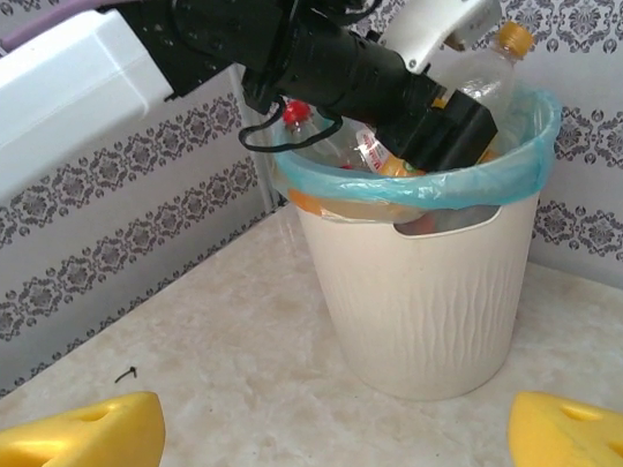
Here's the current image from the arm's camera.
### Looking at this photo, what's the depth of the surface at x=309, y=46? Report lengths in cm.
27.6

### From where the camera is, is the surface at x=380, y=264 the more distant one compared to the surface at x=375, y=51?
Yes

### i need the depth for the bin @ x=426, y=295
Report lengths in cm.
41.3

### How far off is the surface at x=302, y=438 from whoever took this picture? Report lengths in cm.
50.4

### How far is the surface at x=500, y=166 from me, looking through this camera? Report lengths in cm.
33.4

